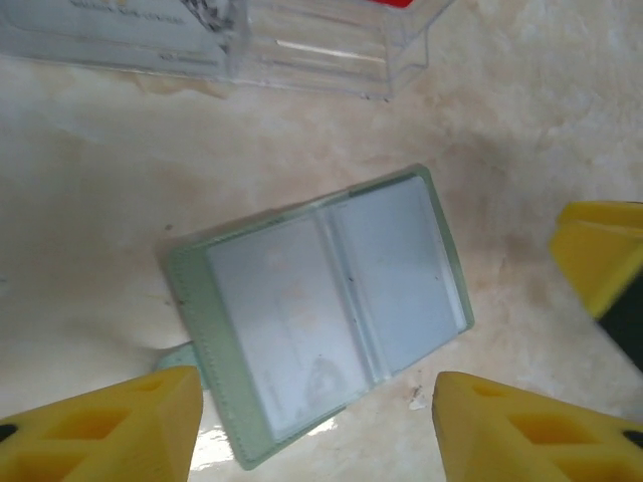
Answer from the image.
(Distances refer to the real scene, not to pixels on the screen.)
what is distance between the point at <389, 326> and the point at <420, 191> 0.079 m
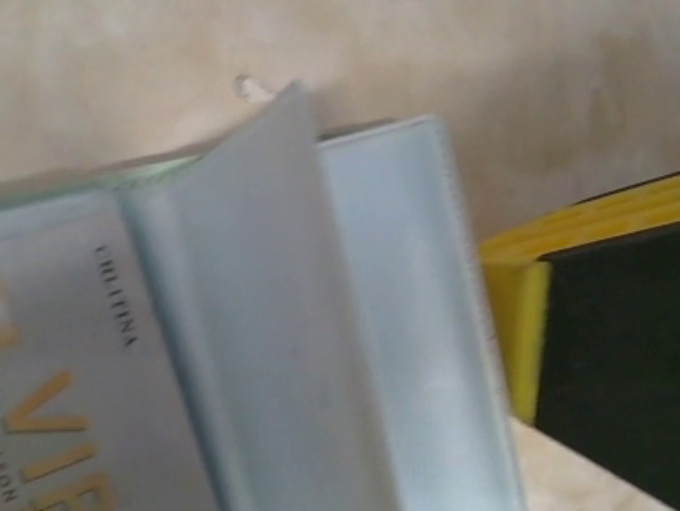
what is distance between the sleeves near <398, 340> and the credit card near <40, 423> 0.069 m
